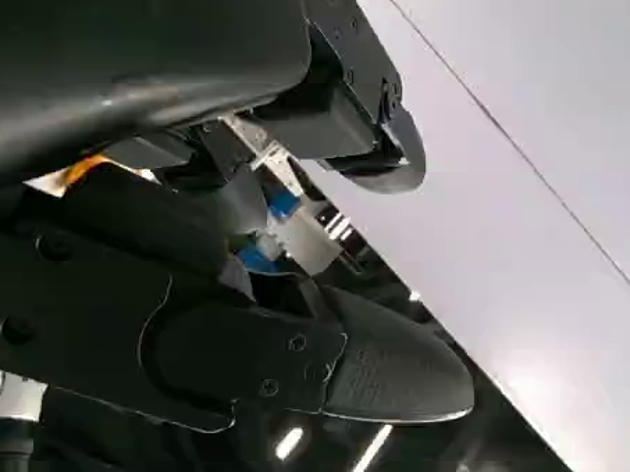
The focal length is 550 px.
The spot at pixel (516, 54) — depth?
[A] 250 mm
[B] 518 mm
B
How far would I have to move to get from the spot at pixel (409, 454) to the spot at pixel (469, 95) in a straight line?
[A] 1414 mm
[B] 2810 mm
B
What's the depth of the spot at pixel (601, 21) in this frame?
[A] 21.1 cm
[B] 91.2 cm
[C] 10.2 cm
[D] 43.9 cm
D
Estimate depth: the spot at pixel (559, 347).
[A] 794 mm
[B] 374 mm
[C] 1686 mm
A
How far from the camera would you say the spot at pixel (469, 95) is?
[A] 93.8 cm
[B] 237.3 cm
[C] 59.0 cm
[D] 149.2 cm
C
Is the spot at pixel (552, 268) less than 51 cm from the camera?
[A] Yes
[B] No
B
